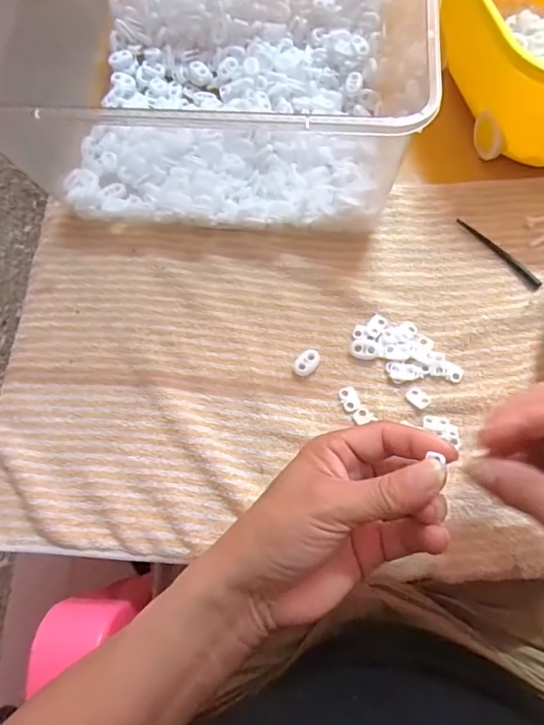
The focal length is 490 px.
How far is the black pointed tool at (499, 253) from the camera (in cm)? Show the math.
Edge pixels: (459, 218), (539, 289)
True size across the line of sight ≈ 8.7 cm
Apparent size = √((539 − 459)² + (289 − 218)²) = 107 px
Depth = focal length × true size ÷ apparent size = 490 × 8.7 ÷ 107 = 39.8 cm
